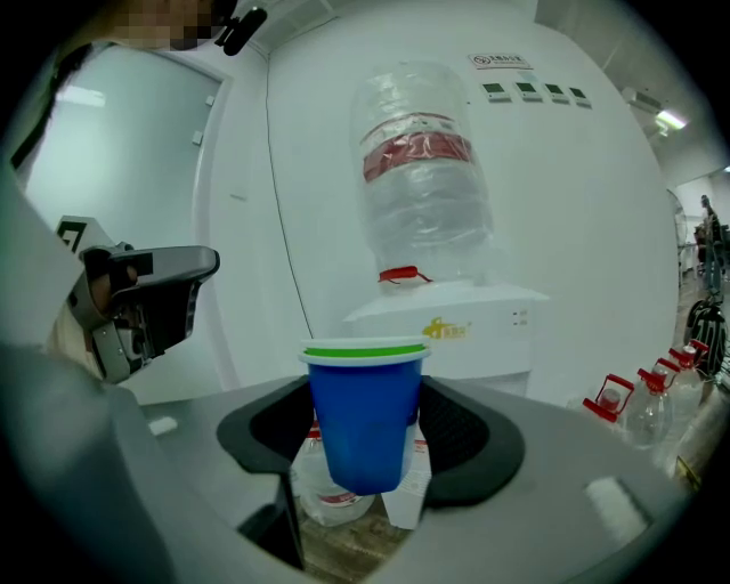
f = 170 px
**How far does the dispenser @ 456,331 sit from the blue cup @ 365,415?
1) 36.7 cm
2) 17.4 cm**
2

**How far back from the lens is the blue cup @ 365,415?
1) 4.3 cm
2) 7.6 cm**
2

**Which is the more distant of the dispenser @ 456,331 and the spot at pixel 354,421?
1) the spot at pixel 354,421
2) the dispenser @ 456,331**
2

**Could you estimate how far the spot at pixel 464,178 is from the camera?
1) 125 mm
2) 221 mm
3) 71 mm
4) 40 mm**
2

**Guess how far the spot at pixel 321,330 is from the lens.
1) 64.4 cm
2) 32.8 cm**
1

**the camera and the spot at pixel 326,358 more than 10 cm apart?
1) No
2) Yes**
1

